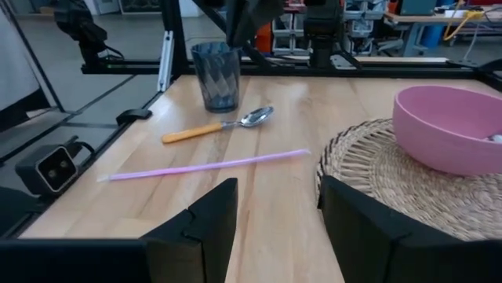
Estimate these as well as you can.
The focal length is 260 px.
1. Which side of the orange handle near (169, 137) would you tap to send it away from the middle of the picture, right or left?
Right
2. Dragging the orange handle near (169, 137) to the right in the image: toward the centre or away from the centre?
Toward the centre
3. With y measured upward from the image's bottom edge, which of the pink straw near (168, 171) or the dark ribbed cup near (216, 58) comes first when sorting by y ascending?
The pink straw
